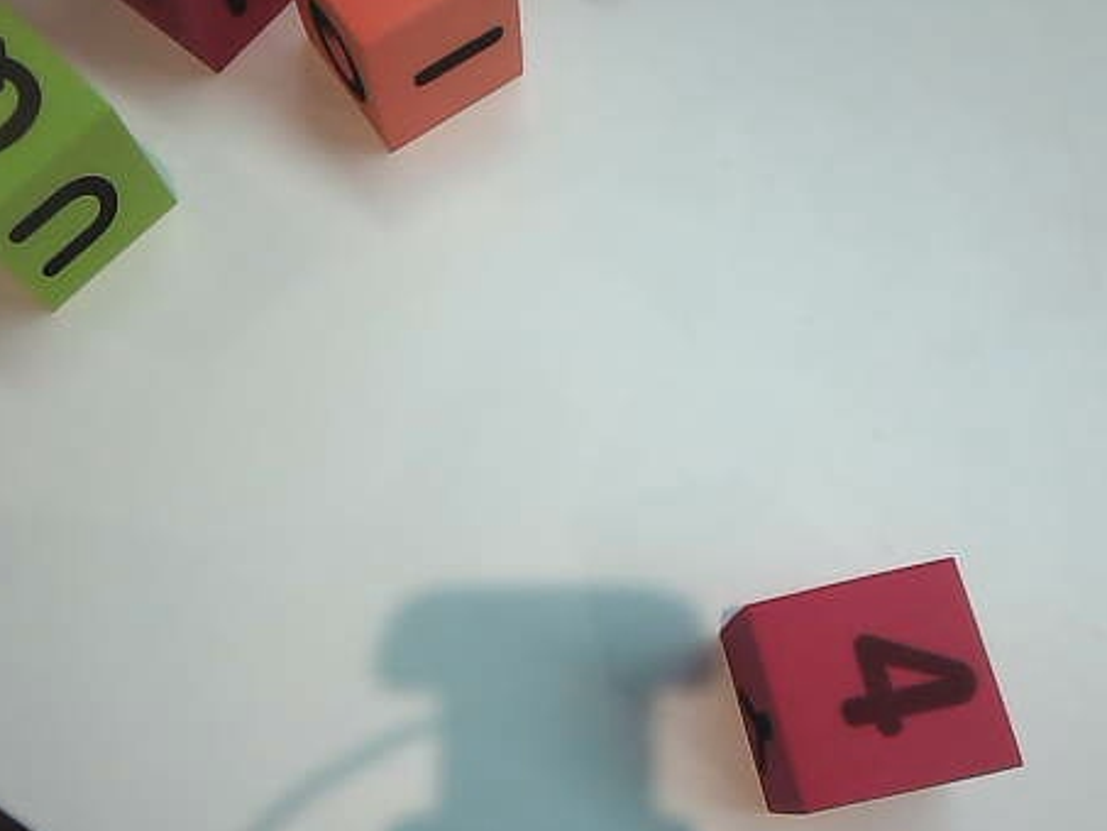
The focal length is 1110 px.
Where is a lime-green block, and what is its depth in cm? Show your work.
Position in the image: (98, 194)
Edges: (12, 269), (145, 155)
Size in the image = √((145 - 12)² + (269 - 155)²) = 175 px
Actual size ≈ 5.0 cm
Depth = focal length · actual size / size in the image = 1110 · 5.0 / 175 = 31.7 cm
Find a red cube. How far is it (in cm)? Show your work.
Position in the image: (866, 685)
Edges: (844, 582), (894, 794)
Size in the image = √((894 - 844)² + (794 - 582)²) = 218 px
Actual size ≈ 4.9 cm
Depth = focal length · actual size / size in the image = 1110 · 4.9 / 218 = 24.9 cm
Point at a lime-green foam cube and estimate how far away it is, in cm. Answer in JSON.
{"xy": [8, 135], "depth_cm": 29.7}
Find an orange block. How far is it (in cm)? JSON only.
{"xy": [414, 18], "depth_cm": 30.1}
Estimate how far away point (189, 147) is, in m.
0.352
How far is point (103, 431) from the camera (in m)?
0.330
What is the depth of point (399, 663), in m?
0.311
